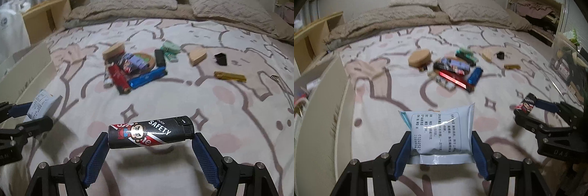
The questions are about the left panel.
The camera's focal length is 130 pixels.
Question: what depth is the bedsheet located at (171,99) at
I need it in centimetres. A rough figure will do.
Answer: about 20 cm

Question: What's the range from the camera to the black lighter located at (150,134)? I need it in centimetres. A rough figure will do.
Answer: about 11 cm

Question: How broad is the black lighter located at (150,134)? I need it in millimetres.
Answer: about 24 mm

